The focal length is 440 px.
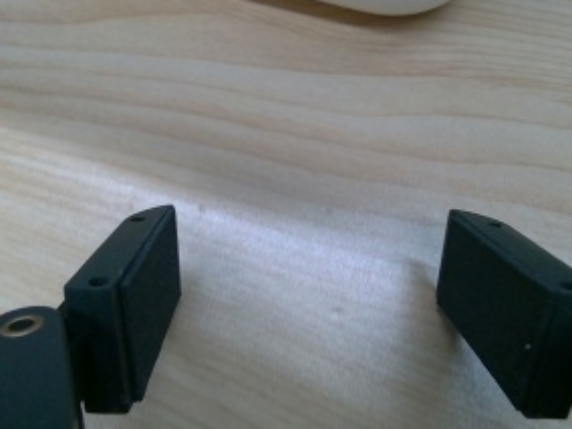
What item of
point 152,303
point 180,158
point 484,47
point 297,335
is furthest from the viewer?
point 484,47

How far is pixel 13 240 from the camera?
10.9 centimetres

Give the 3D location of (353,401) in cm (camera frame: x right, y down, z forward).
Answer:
(1.4, 4.0, 9.3)

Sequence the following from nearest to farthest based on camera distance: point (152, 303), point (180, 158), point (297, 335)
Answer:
1. point (152, 303)
2. point (297, 335)
3. point (180, 158)

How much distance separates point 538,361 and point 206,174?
0.285 feet

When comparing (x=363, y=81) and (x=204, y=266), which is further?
(x=363, y=81)

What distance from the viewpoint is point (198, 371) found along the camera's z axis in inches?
3.75

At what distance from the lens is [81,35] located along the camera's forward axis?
14.4 centimetres

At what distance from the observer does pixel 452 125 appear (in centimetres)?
13.0

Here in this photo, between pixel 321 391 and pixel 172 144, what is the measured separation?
77mm

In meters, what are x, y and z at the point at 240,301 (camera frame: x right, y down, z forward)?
(-0.011, 0.021, 0.103)

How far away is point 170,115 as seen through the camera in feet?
0.423

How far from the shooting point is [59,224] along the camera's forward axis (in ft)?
0.366

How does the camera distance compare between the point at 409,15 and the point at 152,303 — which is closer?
the point at 152,303

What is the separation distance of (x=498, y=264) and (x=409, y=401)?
0.125 ft

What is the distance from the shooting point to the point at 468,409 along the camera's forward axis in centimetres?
9.3

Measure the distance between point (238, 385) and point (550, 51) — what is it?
142 mm

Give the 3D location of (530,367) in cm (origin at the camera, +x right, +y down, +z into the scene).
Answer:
(3.7, 2.3, 6.7)

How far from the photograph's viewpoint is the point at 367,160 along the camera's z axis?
0.123 m

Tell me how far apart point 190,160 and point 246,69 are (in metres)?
0.037

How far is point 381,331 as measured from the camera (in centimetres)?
10.1

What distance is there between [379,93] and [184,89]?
6.0 centimetres

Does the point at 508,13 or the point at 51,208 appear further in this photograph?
the point at 508,13
